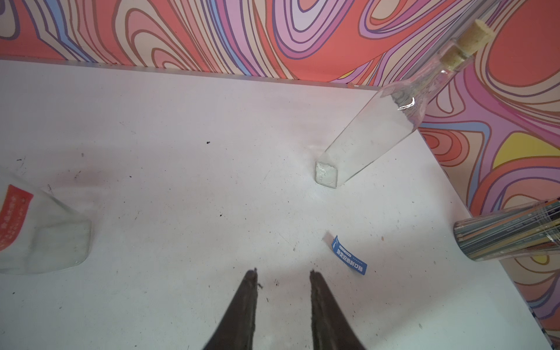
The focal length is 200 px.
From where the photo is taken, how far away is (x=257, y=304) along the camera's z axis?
0.863 ft

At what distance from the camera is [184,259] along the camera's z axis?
0.855ft

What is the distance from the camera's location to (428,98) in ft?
0.723

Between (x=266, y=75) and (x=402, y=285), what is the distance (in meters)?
0.512

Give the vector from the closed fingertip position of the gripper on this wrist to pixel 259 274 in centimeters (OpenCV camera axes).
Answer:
(-3.1, 8.9, 18.8)

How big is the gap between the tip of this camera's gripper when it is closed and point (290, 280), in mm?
222

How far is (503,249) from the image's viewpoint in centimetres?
38.2

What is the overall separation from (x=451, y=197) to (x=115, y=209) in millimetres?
705

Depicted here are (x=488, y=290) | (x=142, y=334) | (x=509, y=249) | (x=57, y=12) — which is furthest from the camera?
(x=488, y=290)

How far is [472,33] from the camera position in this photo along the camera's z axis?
6.88 inches

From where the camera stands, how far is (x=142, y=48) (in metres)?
0.365

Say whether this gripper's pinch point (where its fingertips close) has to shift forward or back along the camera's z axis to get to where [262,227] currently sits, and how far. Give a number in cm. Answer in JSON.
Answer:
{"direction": "forward", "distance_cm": 21.9}

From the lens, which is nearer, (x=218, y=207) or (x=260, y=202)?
(x=218, y=207)

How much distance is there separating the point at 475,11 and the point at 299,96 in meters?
0.502

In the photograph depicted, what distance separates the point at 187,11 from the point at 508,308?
0.831 metres

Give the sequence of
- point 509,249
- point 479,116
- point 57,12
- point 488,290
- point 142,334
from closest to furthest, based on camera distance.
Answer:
point 142,334, point 57,12, point 509,249, point 488,290, point 479,116

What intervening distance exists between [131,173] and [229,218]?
6.04 inches

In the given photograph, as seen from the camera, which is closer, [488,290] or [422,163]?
[488,290]

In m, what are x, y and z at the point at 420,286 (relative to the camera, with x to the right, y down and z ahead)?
(0.256, 0.198, 0.360)

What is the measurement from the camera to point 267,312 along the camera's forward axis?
0.069 m

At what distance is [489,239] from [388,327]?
283mm

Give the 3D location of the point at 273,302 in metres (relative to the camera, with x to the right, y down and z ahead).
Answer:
(-0.003, 0.045, 0.073)

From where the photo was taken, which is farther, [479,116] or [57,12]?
[479,116]

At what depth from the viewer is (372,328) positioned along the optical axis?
300mm

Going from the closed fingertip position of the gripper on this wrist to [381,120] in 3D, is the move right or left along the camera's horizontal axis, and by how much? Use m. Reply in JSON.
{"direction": "right", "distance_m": 0.129}

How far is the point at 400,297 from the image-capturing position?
338 mm

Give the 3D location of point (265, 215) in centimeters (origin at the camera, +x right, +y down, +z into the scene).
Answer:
(-2.5, 6.8, 32.4)
